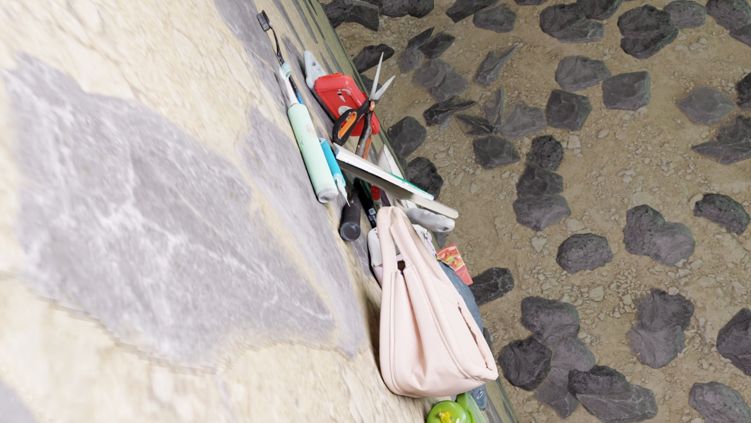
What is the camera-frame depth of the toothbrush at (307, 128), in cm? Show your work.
Edges: (279, 66), (329, 201)
Actual size parallel to the image plane: about 18.4 cm
Apparent size = sqrt((329 - 279)^2 + (201 - 66)^2) = 144 px
Focal length: about 540 px
Depth = focal length * actual size / apparent size = 540 * 18.4 / 144 = 69.0 cm
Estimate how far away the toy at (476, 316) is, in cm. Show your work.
Edges: (448, 265), (483, 409)
Actual size parallel to the image plane: about 27.4 cm
Apparent size = sqrt((483 - 448)^2 + (409 - 265)^2) = 148 px
Depth = focal length * actual size / apparent size = 540 * 27.4 / 148 = 100.0 cm
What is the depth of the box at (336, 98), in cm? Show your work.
Edges: (305, 50), (374, 135)
Actual size parallel to the image plane: about 21.7 cm
Apparent size = sqrt((374 - 305)^2 + (135 - 50)^2) = 109 px
Depth = focal length * actual size / apparent size = 540 * 21.7 / 109 = 107.5 cm
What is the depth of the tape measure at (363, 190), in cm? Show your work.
Edges: (358, 178), (369, 202)
Actual size parallel to the image plane: about 5.0 cm
Apparent size = sqrt((369 - 358)^2 + (202 - 178)^2) = 26 px
Depth = focal length * actual size / apparent size = 540 * 5.0 / 26 = 103.8 cm
